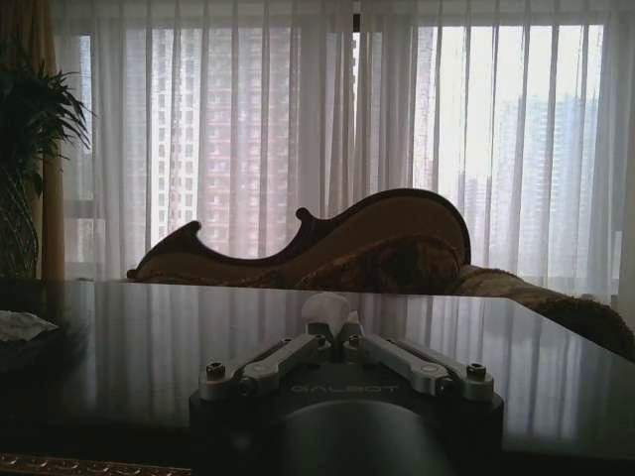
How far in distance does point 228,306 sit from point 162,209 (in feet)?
7.189

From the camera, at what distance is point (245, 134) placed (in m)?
2.470

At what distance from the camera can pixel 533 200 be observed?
7.779ft

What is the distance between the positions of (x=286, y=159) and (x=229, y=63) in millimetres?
707

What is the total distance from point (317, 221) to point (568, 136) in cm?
169.3

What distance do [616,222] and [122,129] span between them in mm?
3186

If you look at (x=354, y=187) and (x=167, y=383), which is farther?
(x=354, y=187)

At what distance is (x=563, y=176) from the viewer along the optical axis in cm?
236.0

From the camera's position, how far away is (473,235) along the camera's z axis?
2410 mm

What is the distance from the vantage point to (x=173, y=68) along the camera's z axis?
2474 millimetres

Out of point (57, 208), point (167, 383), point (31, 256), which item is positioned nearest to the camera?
point (167, 383)

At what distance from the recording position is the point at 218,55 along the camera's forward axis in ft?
8.059

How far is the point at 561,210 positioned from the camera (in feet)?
7.773

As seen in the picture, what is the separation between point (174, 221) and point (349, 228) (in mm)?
1268

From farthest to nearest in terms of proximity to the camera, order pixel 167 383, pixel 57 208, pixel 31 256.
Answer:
pixel 57 208
pixel 31 256
pixel 167 383

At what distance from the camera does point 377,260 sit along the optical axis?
160.4 centimetres

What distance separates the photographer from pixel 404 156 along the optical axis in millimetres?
2430

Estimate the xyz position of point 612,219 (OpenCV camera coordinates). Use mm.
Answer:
(1850, -128, 2370)

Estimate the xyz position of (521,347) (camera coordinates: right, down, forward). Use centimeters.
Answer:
(21.9, 11.3, 40.5)

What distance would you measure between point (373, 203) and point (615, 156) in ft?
5.509

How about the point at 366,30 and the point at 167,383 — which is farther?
the point at 366,30

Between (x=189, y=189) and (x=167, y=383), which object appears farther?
(x=189, y=189)

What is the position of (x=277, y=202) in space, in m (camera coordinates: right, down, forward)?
(-0.227, -0.240, 2.479)
